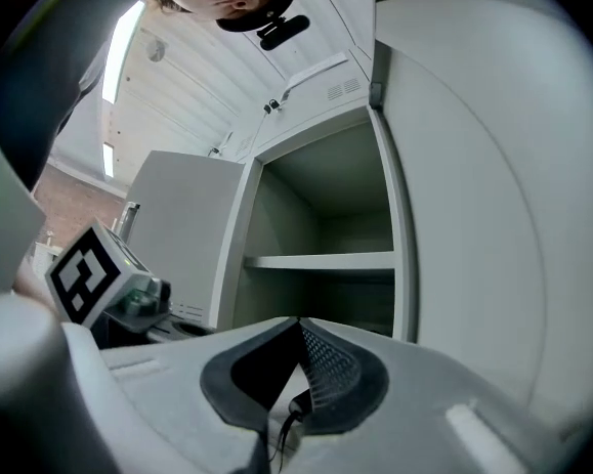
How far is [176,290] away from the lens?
0.760 ft

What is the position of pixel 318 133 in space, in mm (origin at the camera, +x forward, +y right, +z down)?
(241, 36, -181)

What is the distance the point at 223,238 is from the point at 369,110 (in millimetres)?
318

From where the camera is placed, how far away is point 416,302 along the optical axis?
96mm

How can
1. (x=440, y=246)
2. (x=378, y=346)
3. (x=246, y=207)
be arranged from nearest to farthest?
(x=378, y=346), (x=440, y=246), (x=246, y=207)

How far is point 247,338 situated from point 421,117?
19.6 cm

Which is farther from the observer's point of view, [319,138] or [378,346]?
[319,138]

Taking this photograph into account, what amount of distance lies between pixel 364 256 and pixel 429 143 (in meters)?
0.129

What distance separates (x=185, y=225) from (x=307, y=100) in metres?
0.368

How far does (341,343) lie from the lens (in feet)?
0.213

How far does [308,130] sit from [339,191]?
212 millimetres

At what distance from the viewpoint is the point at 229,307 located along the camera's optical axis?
0.235m

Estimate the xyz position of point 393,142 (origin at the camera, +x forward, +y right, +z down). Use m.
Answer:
(0.144, 0.110, -0.110)

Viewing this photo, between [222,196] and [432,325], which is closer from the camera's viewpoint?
[432,325]

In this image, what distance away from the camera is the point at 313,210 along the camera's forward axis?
54.6cm

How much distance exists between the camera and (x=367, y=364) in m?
0.047

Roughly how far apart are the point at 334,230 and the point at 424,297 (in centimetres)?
48.7

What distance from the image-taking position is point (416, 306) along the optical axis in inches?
3.74

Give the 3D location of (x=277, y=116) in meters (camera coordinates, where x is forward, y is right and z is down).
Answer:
(0.340, -0.052, -0.309)

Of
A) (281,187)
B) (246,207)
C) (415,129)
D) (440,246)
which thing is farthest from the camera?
(281,187)

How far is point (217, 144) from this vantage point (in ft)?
6.525

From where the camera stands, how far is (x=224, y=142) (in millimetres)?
552

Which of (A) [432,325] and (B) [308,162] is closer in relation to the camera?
(A) [432,325]
